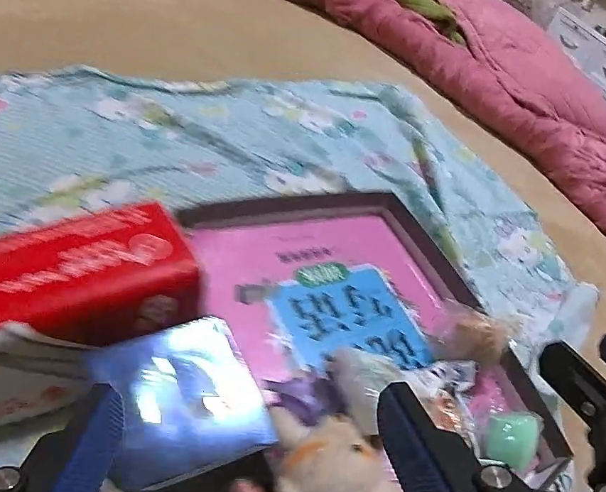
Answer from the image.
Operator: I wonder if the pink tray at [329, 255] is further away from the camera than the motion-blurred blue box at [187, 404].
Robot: Yes
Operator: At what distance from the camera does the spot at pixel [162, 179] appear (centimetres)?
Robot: 38.3
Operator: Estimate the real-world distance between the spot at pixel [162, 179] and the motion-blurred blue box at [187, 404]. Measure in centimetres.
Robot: 25.1
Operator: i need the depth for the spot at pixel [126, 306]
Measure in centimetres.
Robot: 19.6
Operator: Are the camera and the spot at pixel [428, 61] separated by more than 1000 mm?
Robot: No
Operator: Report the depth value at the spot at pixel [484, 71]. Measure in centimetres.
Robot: 78.8
